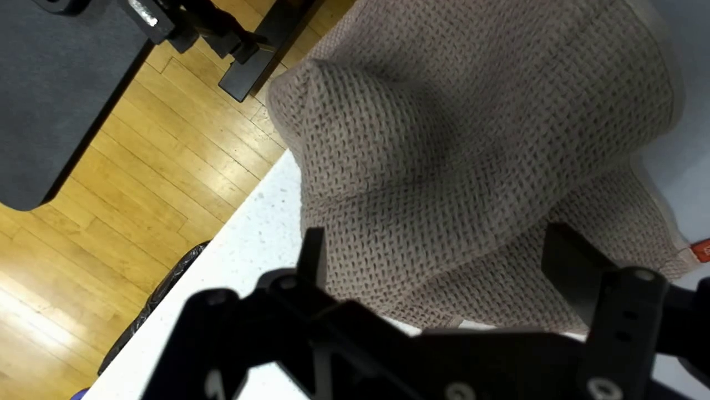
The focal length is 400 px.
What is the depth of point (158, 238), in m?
1.194
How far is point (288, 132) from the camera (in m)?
0.228
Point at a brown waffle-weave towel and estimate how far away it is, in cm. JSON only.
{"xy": [399, 144], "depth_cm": 19.9}
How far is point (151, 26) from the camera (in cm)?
22.5
